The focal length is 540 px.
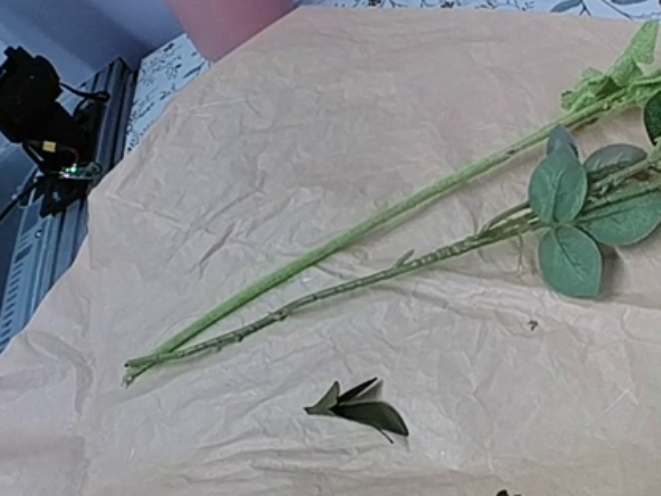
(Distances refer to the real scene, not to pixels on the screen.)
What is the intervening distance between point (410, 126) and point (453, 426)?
0.221m

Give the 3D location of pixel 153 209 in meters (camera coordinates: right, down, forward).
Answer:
(-0.139, -0.030, 0.410)

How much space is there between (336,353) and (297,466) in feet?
0.224

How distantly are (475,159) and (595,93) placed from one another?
3.51 inches

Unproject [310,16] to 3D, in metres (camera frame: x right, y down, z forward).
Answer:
(-0.022, -0.225, 0.495)

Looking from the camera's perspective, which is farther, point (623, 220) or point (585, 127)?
point (585, 127)

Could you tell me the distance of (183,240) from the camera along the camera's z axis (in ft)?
1.292

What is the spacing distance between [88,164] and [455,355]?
1.553ft

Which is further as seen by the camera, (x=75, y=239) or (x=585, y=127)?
(x=75, y=239)

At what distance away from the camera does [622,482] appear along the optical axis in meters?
0.182

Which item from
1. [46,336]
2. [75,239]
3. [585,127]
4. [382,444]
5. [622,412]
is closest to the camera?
[622,412]

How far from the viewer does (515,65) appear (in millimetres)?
373

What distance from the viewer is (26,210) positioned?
0.600 meters

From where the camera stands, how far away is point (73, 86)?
0.773 m

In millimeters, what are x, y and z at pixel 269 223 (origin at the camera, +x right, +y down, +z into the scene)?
(-42, -17, 375)

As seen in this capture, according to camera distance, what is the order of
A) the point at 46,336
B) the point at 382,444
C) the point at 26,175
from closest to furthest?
the point at 382,444 → the point at 46,336 → the point at 26,175

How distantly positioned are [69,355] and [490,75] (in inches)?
15.34

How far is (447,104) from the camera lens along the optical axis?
0.378 m

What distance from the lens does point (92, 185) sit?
54.8 cm

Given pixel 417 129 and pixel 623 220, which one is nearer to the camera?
pixel 623 220

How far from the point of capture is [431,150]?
361 millimetres

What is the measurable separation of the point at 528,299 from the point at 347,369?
10.4cm

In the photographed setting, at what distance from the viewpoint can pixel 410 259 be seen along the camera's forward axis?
0.316 m
